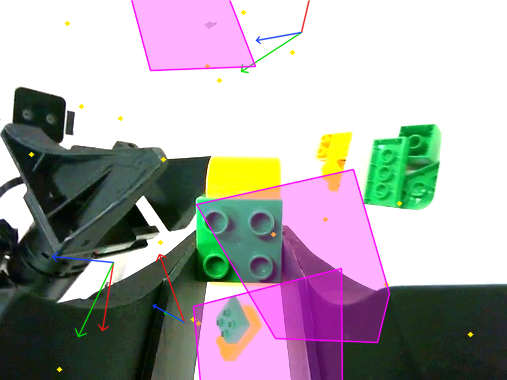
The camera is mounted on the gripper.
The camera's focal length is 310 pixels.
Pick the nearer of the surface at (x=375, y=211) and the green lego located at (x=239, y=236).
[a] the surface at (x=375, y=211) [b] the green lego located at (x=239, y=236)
[b] the green lego located at (x=239, y=236)
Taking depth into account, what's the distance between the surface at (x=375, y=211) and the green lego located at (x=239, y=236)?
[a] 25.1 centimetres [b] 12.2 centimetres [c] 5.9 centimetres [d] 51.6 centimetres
[b] 12.2 centimetres
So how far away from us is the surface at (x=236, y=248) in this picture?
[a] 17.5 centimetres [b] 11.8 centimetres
[b] 11.8 centimetres
